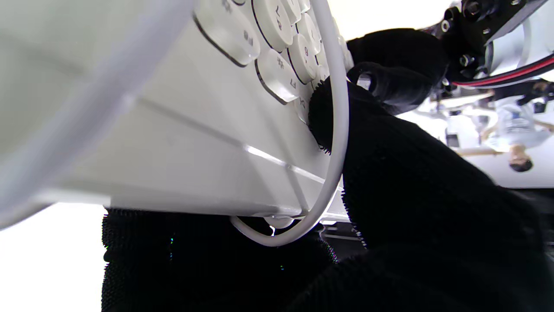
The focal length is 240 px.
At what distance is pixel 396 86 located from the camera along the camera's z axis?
16.8cm

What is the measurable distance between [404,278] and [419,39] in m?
0.22

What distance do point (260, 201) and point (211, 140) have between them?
0.03 m

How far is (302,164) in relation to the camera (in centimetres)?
10.0

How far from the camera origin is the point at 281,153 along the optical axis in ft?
0.30

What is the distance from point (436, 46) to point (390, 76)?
75 mm

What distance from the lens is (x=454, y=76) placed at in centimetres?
20.7

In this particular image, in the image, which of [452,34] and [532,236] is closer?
[532,236]

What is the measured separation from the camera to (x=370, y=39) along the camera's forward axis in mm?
226

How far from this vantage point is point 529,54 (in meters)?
0.18

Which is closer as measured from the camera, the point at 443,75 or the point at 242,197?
the point at 242,197

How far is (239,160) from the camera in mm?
74

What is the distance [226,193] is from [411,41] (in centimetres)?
22.0

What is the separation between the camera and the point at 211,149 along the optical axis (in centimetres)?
6.6

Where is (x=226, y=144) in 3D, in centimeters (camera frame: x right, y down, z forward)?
(-1.3, -0.4, 7.1)

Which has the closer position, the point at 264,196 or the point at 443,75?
the point at 264,196

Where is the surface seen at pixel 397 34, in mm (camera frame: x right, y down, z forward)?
(116, -112, 213)

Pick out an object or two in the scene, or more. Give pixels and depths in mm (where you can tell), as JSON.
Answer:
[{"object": "white cable", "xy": [333, 173]}, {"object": "keyboard", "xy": [172, 129], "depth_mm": 58}]
